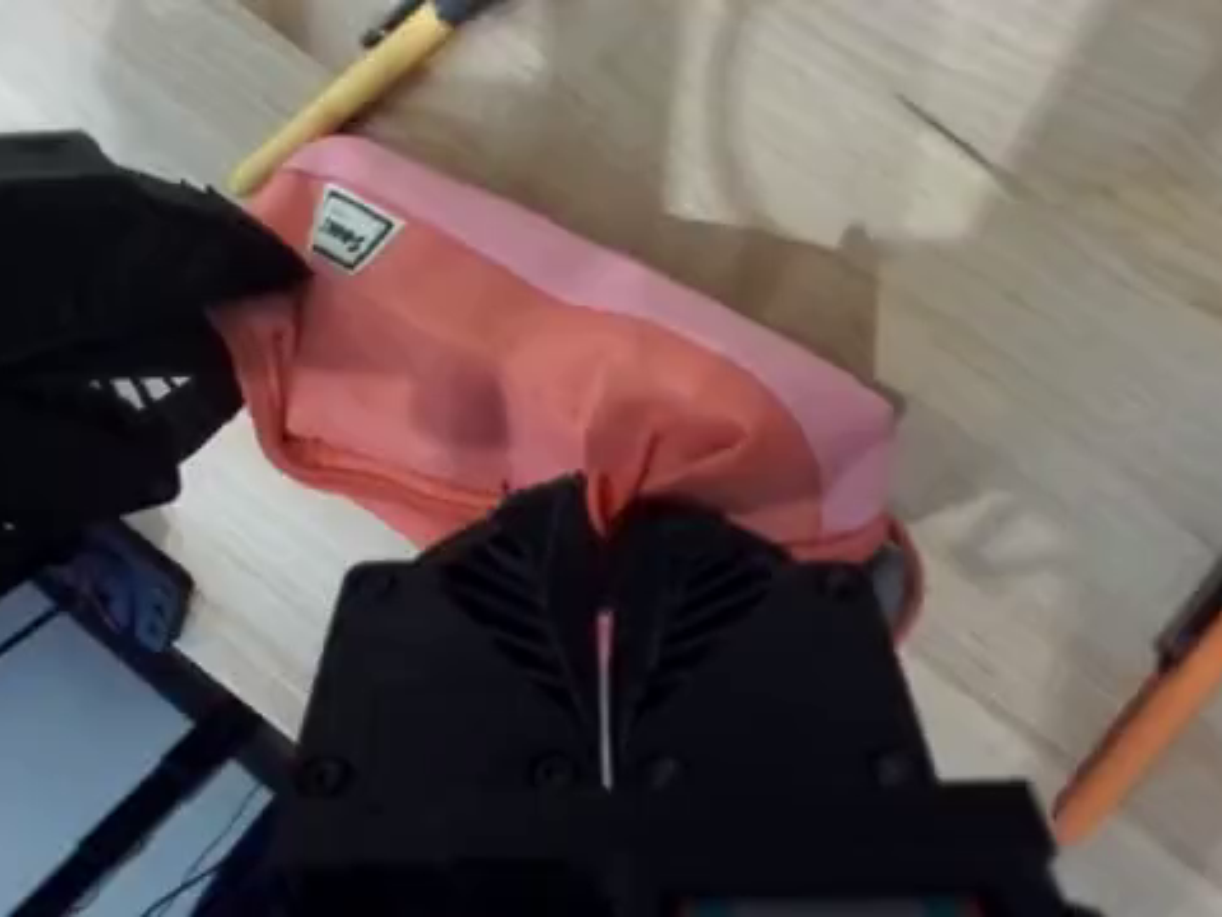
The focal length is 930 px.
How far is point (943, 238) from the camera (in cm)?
23.8
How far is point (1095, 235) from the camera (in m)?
0.223
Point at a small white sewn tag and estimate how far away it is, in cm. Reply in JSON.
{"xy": [352, 227], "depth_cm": 25.4}
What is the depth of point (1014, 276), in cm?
23.6
